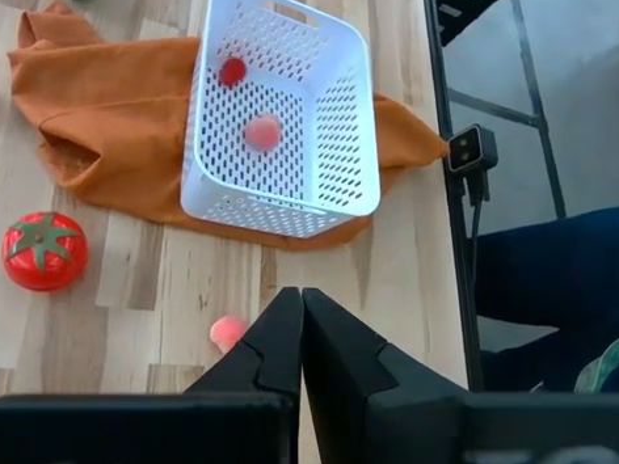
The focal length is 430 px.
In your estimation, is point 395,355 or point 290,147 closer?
point 395,355

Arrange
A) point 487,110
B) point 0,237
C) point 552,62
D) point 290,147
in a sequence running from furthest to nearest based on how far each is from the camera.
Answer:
point 552,62
point 487,110
point 290,147
point 0,237

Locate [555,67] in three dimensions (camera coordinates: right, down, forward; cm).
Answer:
(138.8, -93.5, 254.6)

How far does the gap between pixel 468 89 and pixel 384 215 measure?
189.9cm

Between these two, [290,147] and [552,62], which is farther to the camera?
[552,62]

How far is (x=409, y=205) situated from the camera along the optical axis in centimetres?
48.4

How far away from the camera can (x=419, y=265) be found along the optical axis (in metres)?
0.466

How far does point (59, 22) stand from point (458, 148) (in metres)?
0.426

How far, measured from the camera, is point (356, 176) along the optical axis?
0.359 meters

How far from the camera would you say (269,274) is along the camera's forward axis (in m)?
0.382

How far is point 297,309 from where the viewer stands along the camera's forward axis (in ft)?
0.297

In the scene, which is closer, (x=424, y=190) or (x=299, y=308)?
(x=299, y=308)

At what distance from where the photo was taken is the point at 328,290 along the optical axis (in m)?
0.406

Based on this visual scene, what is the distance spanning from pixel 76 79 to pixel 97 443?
0.376m

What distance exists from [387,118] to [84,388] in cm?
37.7

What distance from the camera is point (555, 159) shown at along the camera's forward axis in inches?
89.26

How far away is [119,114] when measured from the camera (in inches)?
13.19

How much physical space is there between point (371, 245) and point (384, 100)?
6.17 inches

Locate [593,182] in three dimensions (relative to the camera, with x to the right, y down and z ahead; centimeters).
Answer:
(148.1, -25.7, 236.5)

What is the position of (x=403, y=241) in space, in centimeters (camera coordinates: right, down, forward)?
(9.9, 1.1, 46.5)

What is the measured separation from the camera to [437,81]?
1.881ft

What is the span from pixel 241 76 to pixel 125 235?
194 mm

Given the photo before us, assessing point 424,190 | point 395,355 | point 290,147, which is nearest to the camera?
point 395,355
